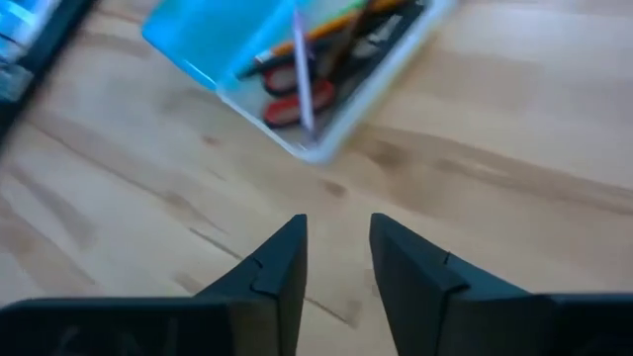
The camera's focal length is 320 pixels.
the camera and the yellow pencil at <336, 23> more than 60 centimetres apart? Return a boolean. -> false
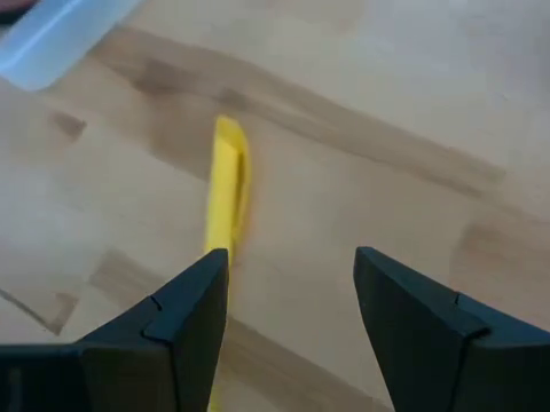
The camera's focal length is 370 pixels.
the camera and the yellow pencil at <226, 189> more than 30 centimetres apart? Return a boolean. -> false
